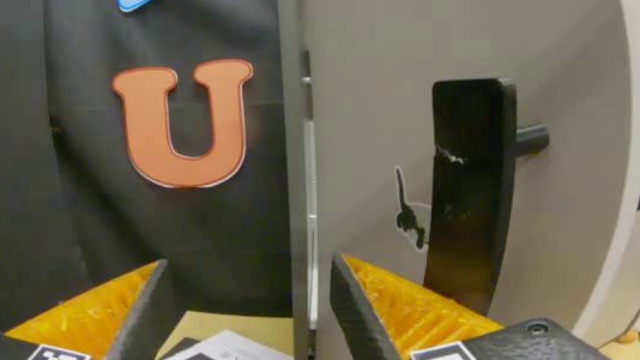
Length of the straight line joining the surface at (76, 59) and the surface at (273, 346) (cm)? -> 86.9 cm.
If I'm looking through this camera, how far away is the surface at (263, 253) (cm)? -> 92.5 cm.
What's the depth to the surface at (273, 346) (cm)? -> 75.0 cm.
What's the as-the-crow-flies distance from the surface at (61, 153) to the surface at (197, 171) (cm)? -> 35.7 cm.
The surface at (61, 153) is how far from the camera (cm)? -> 79.5 cm.
Let me know the depth of the surface at (76, 59). [cm] -> 73.4 cm.
